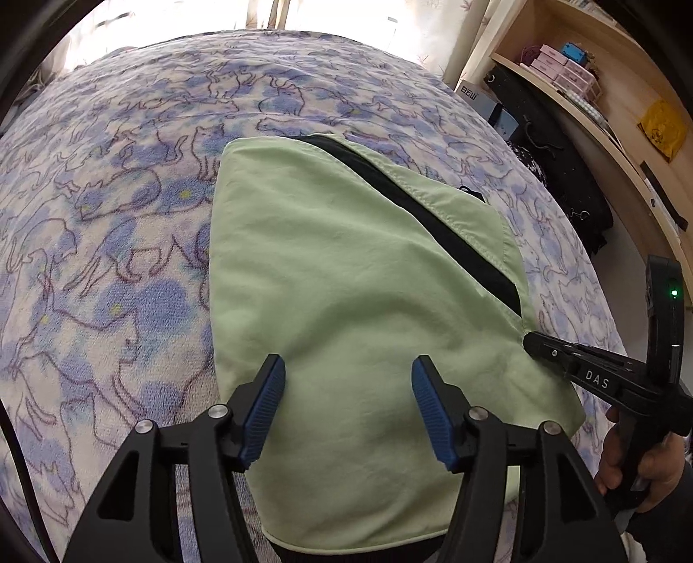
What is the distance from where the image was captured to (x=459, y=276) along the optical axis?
182 millimetres

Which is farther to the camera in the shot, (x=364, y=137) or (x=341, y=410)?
(x=364, y=137)

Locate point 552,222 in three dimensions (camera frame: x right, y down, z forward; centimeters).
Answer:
(37.2, -12.8, 36.2)

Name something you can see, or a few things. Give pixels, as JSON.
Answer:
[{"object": "cat-print fleece blanket", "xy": [108, 268]}, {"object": "wooden shelf", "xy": [607, 113]}]

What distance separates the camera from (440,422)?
0.077 metres

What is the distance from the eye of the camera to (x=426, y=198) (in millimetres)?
227

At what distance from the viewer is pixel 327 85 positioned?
1.181ft

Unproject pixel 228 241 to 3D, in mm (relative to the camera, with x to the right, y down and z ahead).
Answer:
(-68, -31, 144)

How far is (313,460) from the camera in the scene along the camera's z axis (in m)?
0.099

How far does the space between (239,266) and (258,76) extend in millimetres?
403

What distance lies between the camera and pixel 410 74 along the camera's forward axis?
1.803 ft

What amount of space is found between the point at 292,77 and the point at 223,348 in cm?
45.9

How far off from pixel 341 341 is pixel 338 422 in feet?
0.130

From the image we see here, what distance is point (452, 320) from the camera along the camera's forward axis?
0.165 metres

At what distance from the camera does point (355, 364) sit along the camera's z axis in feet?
0.413

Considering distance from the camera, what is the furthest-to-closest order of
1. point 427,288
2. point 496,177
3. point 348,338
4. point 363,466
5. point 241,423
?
point 496,177 → point 427,288 → point 348,338 → point 363,466 → point 241,423

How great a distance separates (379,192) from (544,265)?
0.291 meters

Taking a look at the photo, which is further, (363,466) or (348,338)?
(348,338)
